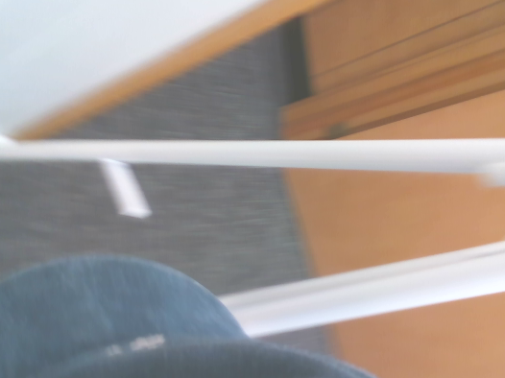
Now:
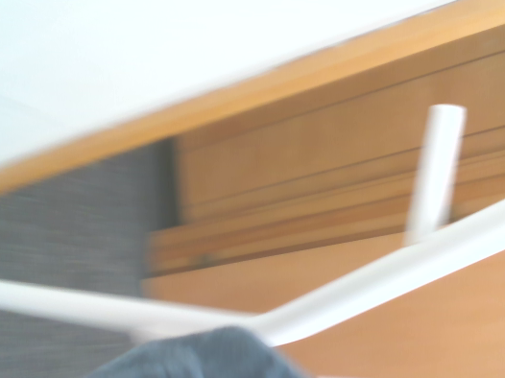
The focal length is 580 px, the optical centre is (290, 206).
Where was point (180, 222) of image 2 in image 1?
[312, 92]
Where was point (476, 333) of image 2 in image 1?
out of view
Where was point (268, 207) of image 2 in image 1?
[405, 66]
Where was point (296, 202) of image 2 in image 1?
[436, 56]
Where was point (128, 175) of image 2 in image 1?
[254, 49]
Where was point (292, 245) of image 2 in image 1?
[435, 103]
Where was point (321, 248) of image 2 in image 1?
[470, 102]
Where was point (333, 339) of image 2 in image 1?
[489, 195]
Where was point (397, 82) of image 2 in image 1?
out of view
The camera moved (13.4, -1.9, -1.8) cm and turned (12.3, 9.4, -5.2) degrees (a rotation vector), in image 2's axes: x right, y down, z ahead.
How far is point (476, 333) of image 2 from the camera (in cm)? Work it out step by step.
Match in image 1: out of view, so can't triangulate
Depth by eye ~ 139.3 cm
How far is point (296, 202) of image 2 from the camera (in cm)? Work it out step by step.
Match in image 1: (436, 56)
Lens distortion: small
With the camera's turn undone = (436, 56) rotated by (-12.3, -9.4, 5.2) degrees = (342, 195)
Shift in x = 342 - 296 = 46 px
Pixels from centre = 342 - 290 = 52 px
Depth = (focal length * move right - pixels from centre * move ahead) / shift = (580 * 13.4 - 52 * (-1.8)) / 46 = (7772 - (-93.6)) / 46 = 7865.6 / 46 = 171.0 cm
